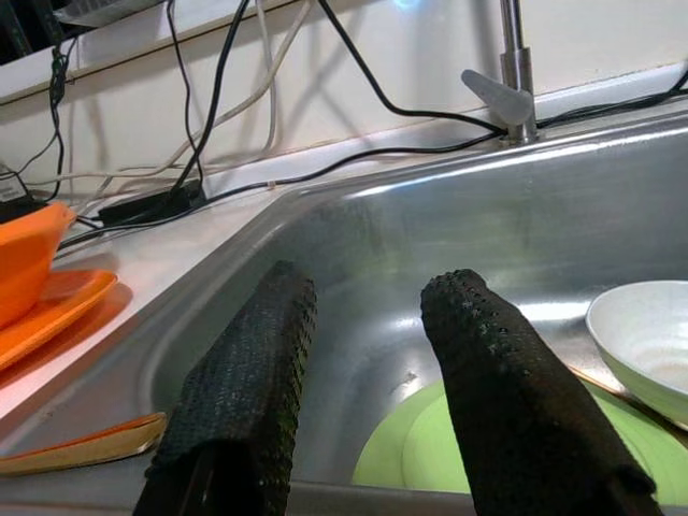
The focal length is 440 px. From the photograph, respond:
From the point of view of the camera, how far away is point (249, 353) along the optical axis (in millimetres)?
67

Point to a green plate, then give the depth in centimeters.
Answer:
(430, 446), 32.4 centimeters

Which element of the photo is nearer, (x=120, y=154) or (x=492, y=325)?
(x=492, y=325)

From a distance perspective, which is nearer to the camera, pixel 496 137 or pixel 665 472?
pixel 665 472

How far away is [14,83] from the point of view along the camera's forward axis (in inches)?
23.34

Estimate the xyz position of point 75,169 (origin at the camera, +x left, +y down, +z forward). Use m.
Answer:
(0.415, -0.129, 0.659)

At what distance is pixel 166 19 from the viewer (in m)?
0.501

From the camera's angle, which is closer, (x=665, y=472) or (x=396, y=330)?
(x=665, y=472)

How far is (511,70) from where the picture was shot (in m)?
0.423

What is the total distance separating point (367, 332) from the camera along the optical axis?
0.464 m

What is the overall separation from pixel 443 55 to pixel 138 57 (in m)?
0.386

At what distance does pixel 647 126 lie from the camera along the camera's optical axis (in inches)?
15.29

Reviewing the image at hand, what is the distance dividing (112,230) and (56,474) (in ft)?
1.477

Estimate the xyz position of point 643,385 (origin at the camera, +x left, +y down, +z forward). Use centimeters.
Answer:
(-19.7, 8.8, 28.4)

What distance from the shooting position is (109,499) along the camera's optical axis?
13.4 cm

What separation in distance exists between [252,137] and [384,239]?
0.246 metres

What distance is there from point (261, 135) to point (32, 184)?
14.81 inches

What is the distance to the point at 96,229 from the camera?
1.805ft
